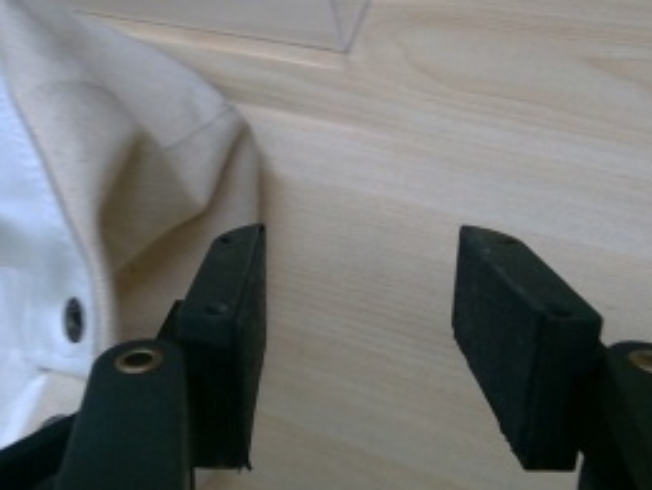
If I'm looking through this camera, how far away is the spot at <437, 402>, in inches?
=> About 6.6 in
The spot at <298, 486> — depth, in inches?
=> About 6.6 in
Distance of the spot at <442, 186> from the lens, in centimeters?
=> About 19.2 cm
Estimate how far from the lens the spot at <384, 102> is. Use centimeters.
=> About 20.8 cm
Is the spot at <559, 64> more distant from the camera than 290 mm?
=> No
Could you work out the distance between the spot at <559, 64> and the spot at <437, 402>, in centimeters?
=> About 12.7 cm
